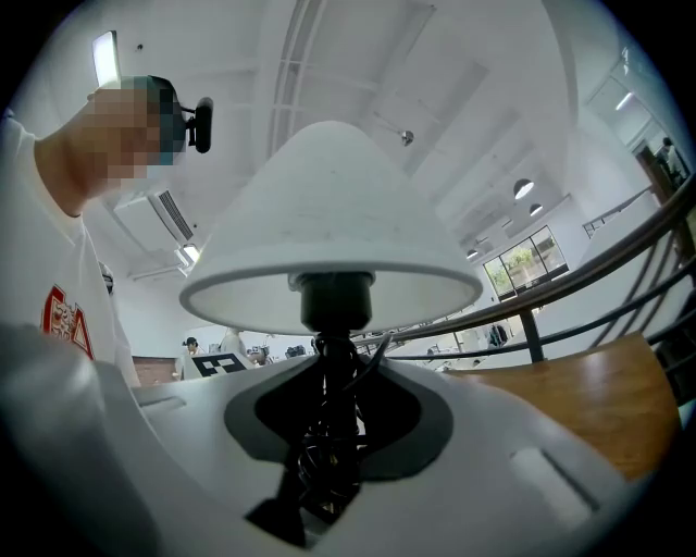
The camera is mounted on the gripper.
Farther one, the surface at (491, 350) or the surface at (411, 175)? surface at (411, 175)
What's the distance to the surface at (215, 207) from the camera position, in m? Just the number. 2.08
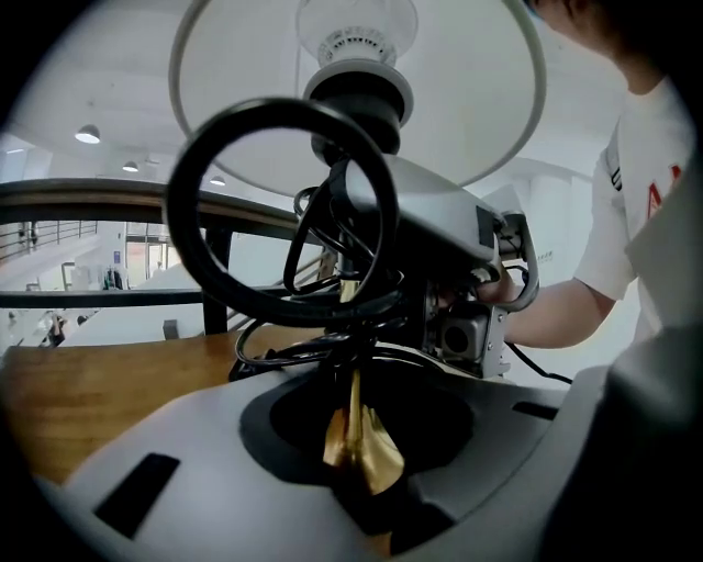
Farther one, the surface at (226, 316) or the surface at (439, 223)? surface at (226, 316)
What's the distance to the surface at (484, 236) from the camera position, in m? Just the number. 0.06
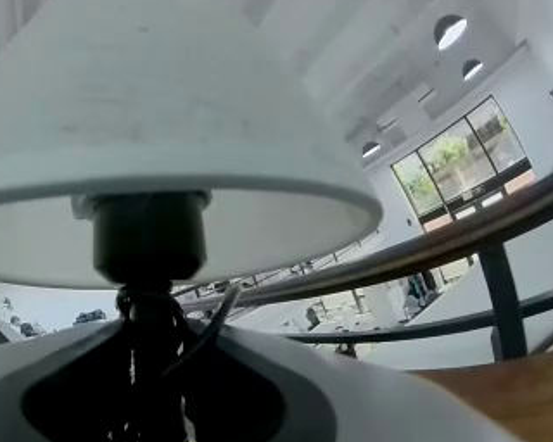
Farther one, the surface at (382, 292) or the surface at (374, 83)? surface at (382, 292)
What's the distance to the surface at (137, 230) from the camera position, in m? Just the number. 0.09
